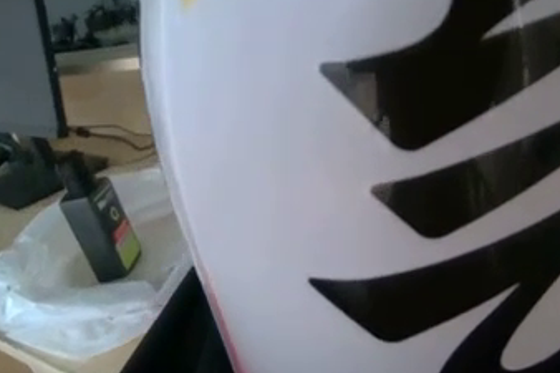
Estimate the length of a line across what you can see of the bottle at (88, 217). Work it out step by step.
Real span ≈ 5.3 cm
Opposite edges: (71, 226), (118, 202)
Span in pixels = √((118 − 71)² + (226 − 202)²) = 53 px
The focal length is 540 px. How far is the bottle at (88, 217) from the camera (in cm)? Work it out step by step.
Depth = focal length × real span / span in pixels = 540 × 5.3 / 53 = 54.0 cm
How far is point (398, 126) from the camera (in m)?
0.053
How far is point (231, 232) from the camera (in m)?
0.065
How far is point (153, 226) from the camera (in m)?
0.649
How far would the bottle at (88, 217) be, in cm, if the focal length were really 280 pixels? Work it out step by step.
Depth = focal length × real span / span in pixels = 280 × 5.3 / 53 = 28.0 cm
